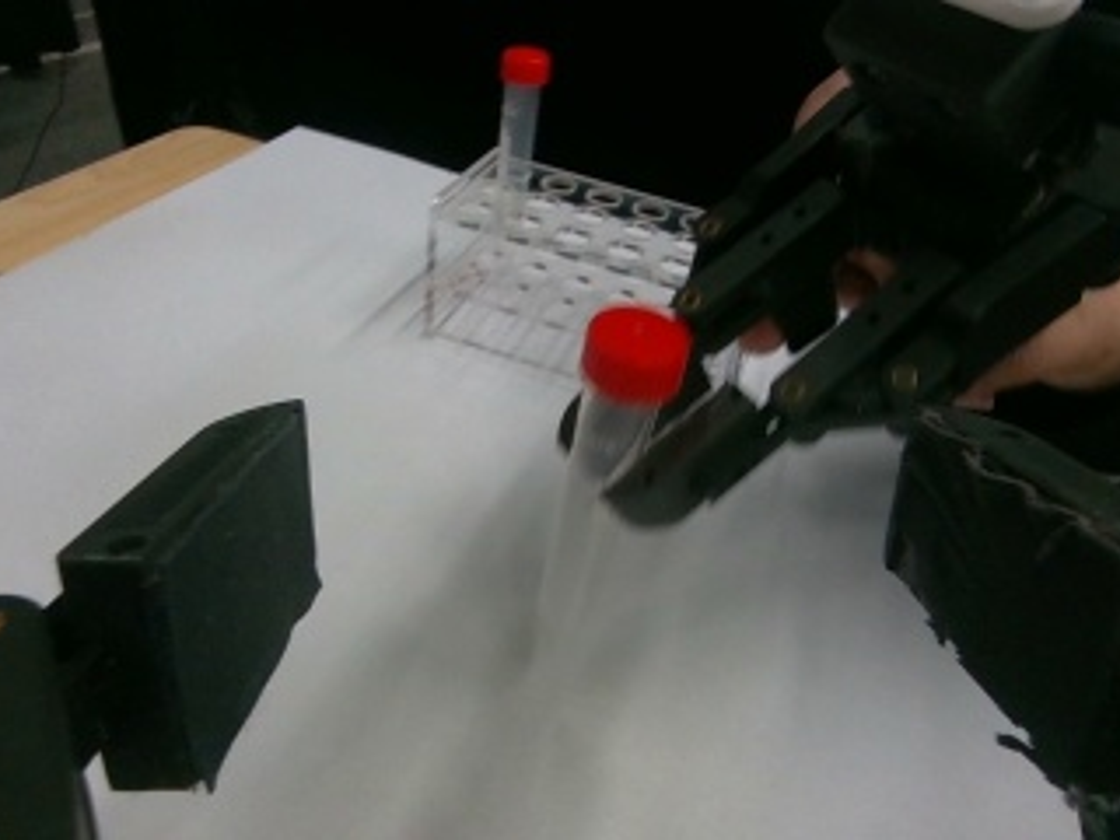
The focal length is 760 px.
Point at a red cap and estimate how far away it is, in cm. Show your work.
Pixel: (638, 341)
Edge pixels: (587, 342), (682, 366)
Span in the image = √((682 − 587)² + (366 − 342)²) = 98 px
True span ≈ 2.0 cm
Distance = focal length × true span ÷ span in the image = 760 × 2.0 ÷ 98 = 15.5 cm
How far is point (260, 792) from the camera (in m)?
0.212
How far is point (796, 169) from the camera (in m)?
0.198
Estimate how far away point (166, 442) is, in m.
0.309
